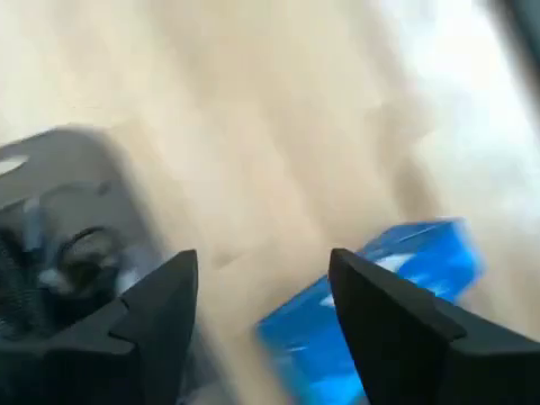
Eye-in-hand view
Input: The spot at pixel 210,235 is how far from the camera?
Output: 0.275 m from the camera.
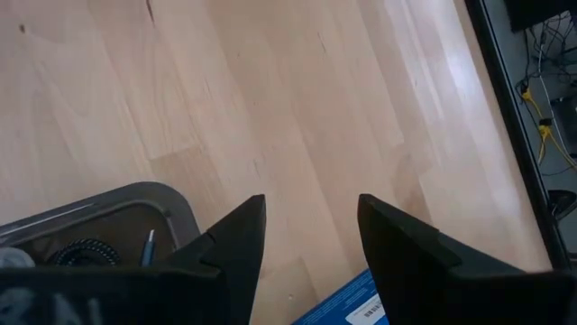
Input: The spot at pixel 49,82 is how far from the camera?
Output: 0.213 m from the camera.
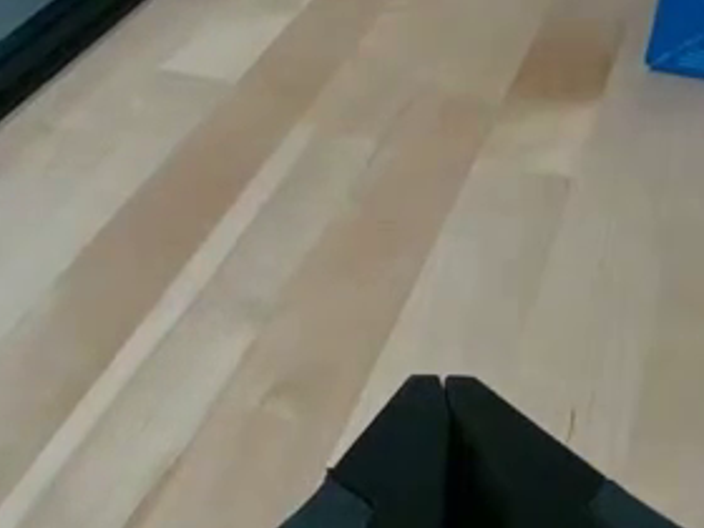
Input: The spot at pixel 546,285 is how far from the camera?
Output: 0.328 m from the camera.
